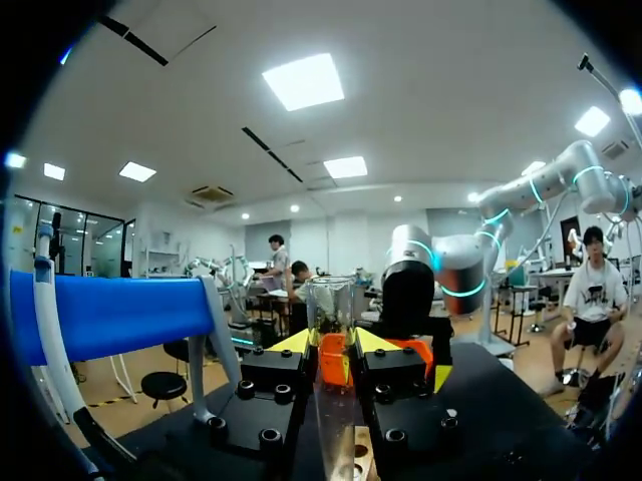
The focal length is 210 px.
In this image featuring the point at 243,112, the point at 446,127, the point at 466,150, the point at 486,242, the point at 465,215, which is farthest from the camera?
the point at 465,215

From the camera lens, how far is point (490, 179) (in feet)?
10.618

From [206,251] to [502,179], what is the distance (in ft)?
23.269

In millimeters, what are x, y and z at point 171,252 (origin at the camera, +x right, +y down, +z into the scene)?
(-3545, 25, 3735)

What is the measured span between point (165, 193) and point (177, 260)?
1528 millimetres

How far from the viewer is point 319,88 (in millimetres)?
1479

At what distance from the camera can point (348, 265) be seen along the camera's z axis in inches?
209.47

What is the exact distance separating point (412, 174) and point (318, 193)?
1.849 meters

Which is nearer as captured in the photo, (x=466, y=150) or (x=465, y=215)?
(x=466, y=150)

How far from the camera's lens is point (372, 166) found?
3.191m

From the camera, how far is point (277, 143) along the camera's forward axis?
7.920ft

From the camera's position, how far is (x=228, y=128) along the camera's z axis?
194.2 cm

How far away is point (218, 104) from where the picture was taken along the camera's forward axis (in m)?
1.520

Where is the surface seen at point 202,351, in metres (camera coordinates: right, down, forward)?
(-0.193, 0.150, 0.249)

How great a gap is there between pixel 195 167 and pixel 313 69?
2.398 m

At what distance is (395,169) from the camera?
3274 mm

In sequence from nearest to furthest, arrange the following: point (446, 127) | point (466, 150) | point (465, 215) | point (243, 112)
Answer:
1. point (243, 112)
2. point (446, 127)
3. point (466, 150)
4. point (465, 215)

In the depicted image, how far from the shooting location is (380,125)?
2.131m

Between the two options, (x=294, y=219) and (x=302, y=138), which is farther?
(x=294, y=219)

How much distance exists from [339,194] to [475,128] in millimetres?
2853

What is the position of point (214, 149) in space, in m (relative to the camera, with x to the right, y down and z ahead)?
(-1.556, -1.343, 2.283)

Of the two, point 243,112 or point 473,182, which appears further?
point 473,182

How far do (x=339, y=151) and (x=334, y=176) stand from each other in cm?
71.6
